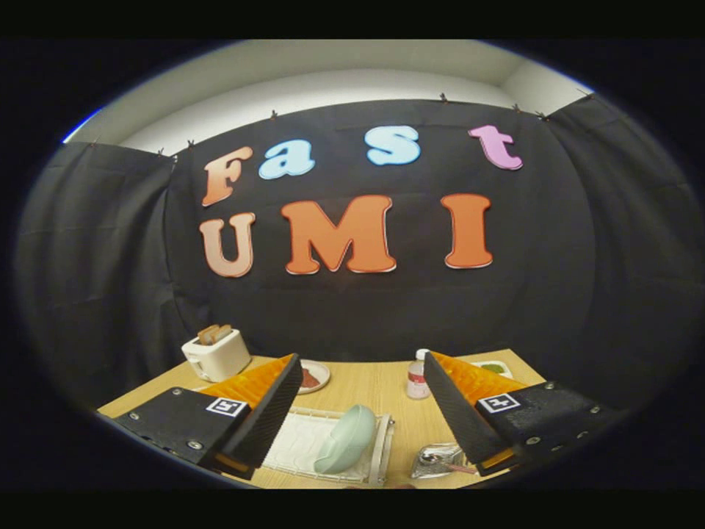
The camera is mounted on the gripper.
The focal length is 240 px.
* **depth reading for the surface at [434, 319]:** 65.8 centimeters
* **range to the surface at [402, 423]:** 42.7 centimeters
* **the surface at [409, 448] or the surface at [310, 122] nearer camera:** The surface at [409, 448]
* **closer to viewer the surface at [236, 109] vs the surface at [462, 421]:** The surface at [462, 421]
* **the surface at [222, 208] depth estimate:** 73.0 centimeters
